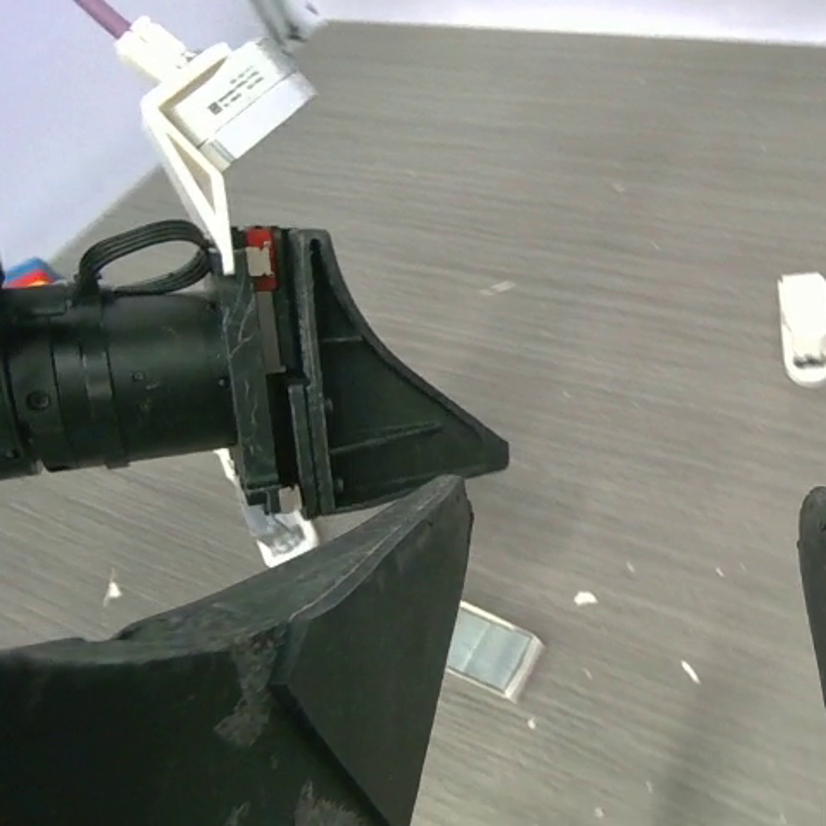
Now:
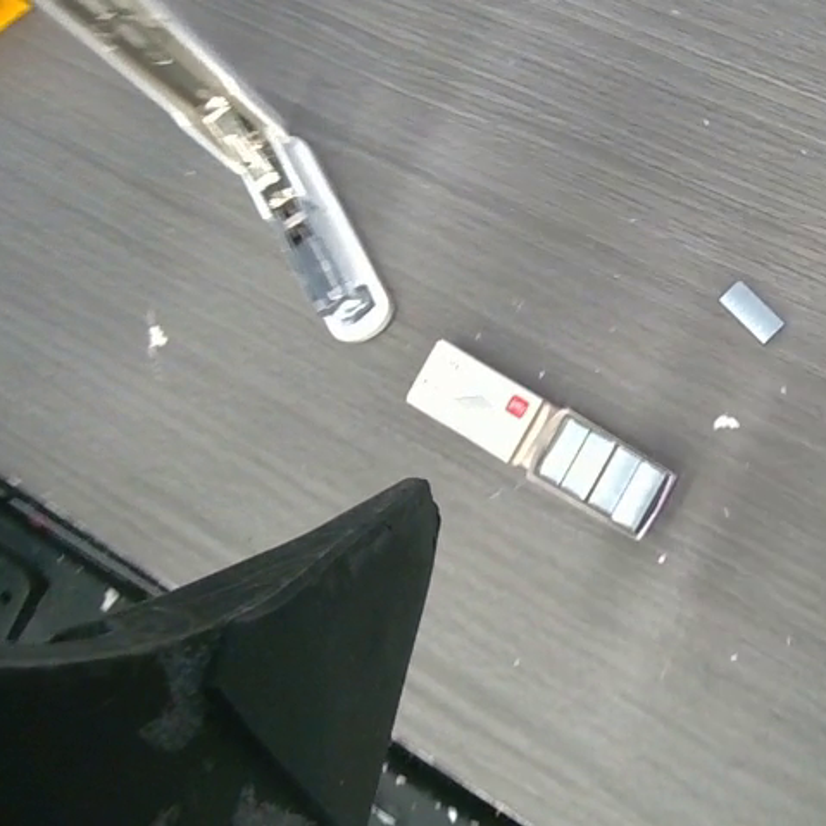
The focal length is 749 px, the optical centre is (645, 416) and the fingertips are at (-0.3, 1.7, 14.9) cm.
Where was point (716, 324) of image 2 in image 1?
[576, 526]
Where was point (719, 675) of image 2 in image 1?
out of view
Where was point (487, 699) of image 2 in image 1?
out of view
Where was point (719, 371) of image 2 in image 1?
[579, 560]
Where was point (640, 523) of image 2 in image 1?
[512, 684]
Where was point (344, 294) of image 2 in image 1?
[280, 529]
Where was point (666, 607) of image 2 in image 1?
[536, 771]
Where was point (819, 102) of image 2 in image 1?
[647, 374]
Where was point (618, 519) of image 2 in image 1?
[492, 683]
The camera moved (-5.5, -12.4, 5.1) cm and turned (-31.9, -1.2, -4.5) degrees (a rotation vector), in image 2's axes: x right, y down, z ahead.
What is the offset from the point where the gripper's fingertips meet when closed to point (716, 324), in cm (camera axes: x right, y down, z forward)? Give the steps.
Same point in image 1: (576, 526)
Lens distortion: small
Corrected for the turn = (576, 526) rotated by (31.9, 1.2, 4.5) degrees = (596, 84)
Disparity in y = 84 - 324 = -240 px
Pixels from centre = 84 - 416 = -332 px
Depth = (focal length * move down - pixels from centre * move ahead) / disparity = (749 * (-12.4) - (-332) * 5.1) / (-240) = (-9287.6 - (-1693.2)) / (-240) = -7594.4 / (-240) = 31.6 cm
Right of the camera = (x - centre x) * depth / focal length = (716 - 645) * 31.6 / 749 = 3.0 cm
Down from the camera = (y - centre y) * depth / focal length = (324 - 416) * 31.6 / 749 = -3.9 cm
Offset = (right, down, depth) - fingertips = (3.0, -3.9, 31.6) - (-0.3, 1.7, 14.9) = (3.3, -5.6, 16.7) cm
Would closing now pinch that exact spot? no
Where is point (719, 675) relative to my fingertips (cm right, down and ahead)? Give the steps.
Same point in image 1: out of view, so can't triangulate
Estimated depth ~ 30.6 cm
Right of the camera = (x - centre x) * depth / focal length = (719 - 645) * 30.6 / 749 = 3.0 cm
Down from the camera = (y - centre y) * depth / focal length = (675 - 416) * 30.6 / 749 = 10.6 cm
Offset = (right, down, depth) - fingertips = (3.0, 10.6, 30.6) - (-0.3, 1.7, 14.9) = (3.3, 8.9, 15.7) cm
Would closing now pinch that exact spot? no
